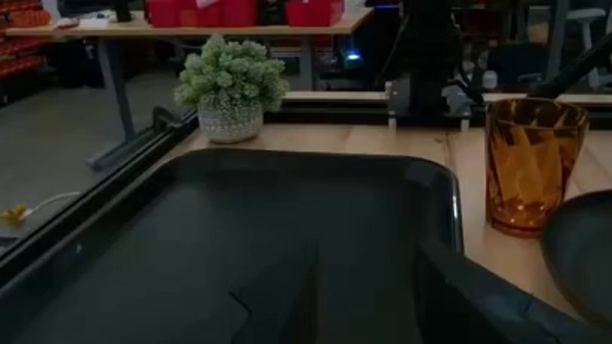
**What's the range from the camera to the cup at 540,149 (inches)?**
16.4 in

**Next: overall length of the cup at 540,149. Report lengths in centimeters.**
13.0 cm

